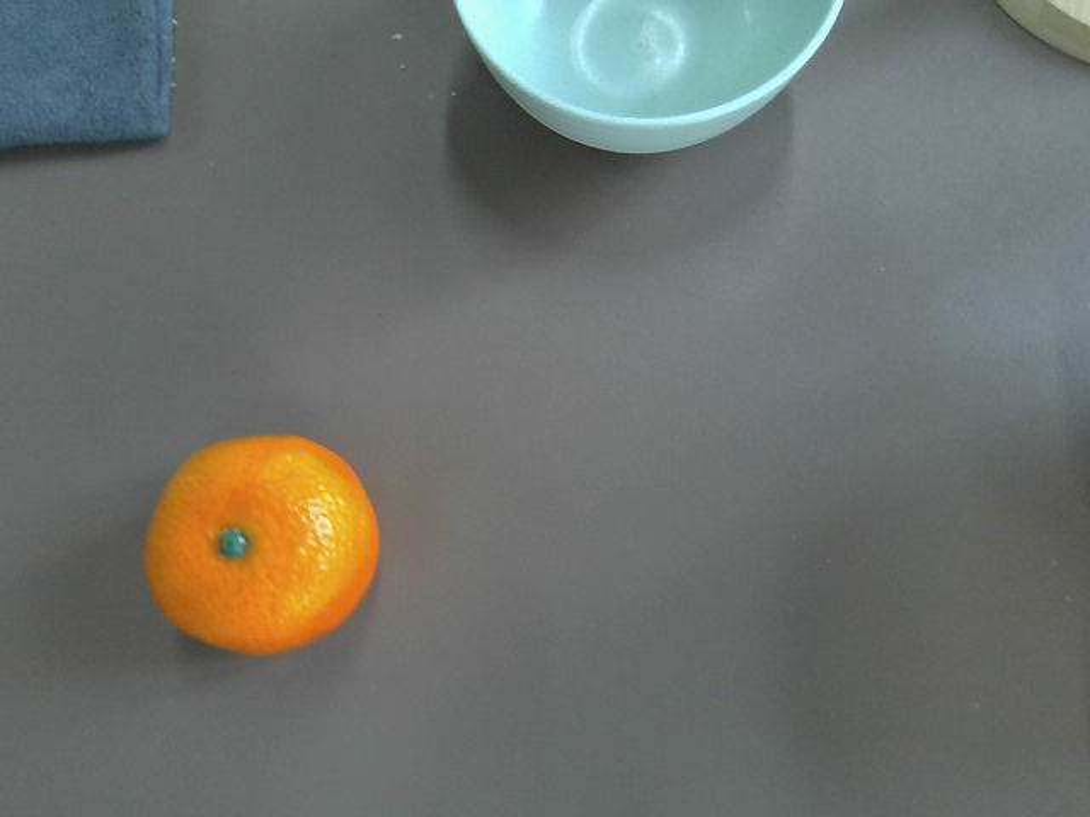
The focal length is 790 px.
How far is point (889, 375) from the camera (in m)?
0.292
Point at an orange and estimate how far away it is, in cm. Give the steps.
Pixel: (263, 535)
Edges: (147, 544), (378, 544)
Size in the image = 378 − 147 = 231 px
Physical size ≈ 7.0 cm
Distance from the camera = focal length × physical size / size in the image = 790 × 7.0 / 231 = 23.9 cm
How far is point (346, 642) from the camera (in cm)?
28.5
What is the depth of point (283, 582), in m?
0.236
